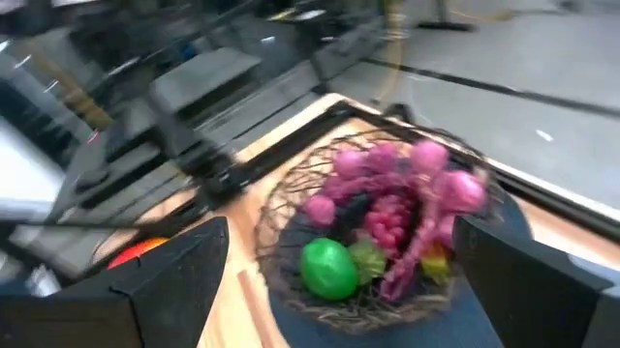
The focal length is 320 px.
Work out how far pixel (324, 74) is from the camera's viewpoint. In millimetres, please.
about 2817 millimetres
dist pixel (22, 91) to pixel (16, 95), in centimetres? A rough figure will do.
about 6 centimetres
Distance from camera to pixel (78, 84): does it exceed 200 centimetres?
yes
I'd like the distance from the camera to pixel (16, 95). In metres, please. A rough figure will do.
about 2.83 metres
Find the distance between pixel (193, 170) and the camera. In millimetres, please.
about 667 millimetres
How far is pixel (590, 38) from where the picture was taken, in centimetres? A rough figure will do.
about 210 centimetres
